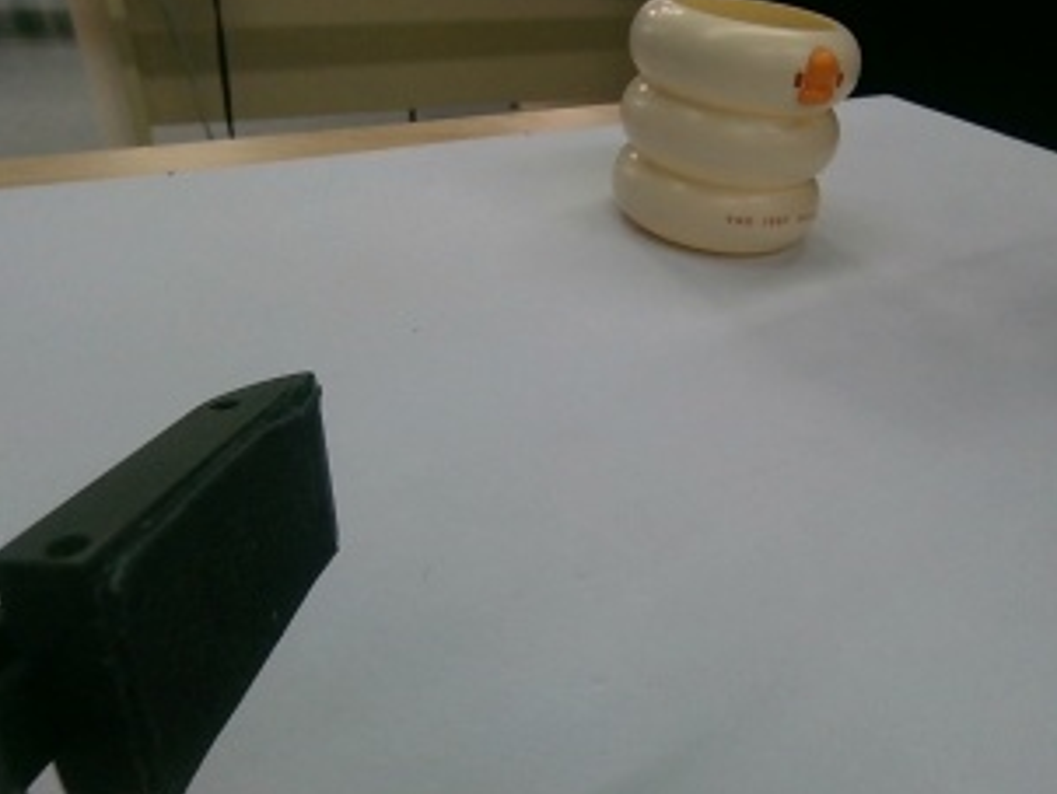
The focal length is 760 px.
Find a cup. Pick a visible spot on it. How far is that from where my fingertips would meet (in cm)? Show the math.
Where the fingertips would meet: pixel (694, 405), depth ≈ 11.2 cm
Cup: pixel (747, 64), depth ≈ 30.4 cm
Ahead = object depth − fingertip depth = 30.4 − 11.2 = 19.2 cm
Right of the fingertips ≈ 3.8 cm
Down from the fingertips ≈ -13.4 cm
Distance = √(ahead² + right² + down²) = √(19.2² + 3.8² + (-13.4)²) = 23.7 cm
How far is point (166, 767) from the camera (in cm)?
6.2
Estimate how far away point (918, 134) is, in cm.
58.6
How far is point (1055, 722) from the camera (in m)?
0.17
